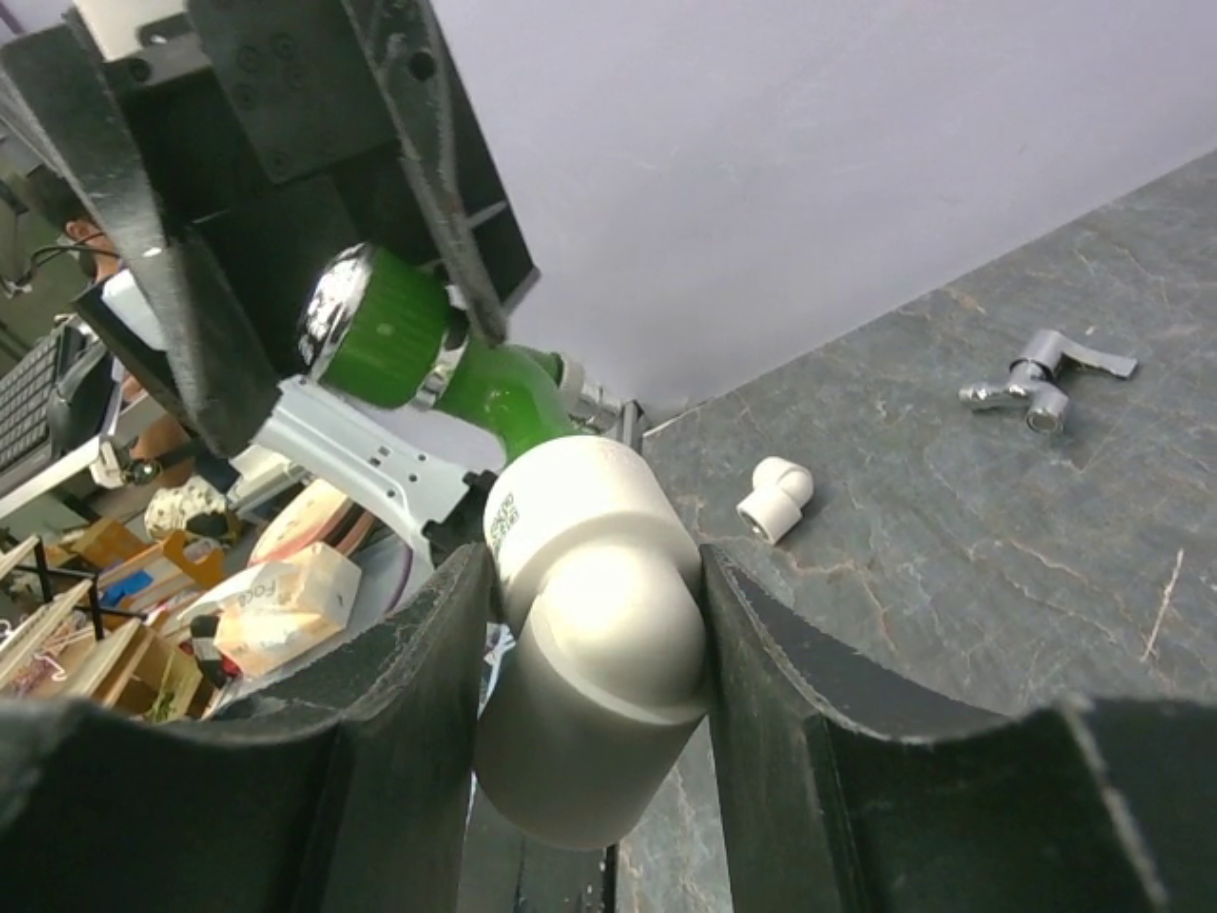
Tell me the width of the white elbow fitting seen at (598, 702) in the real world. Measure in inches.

Maybe 1.2 in.

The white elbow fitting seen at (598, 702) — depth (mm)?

Looks like 111 mm.

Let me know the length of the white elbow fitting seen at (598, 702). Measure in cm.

Looks like 7.3 cm.

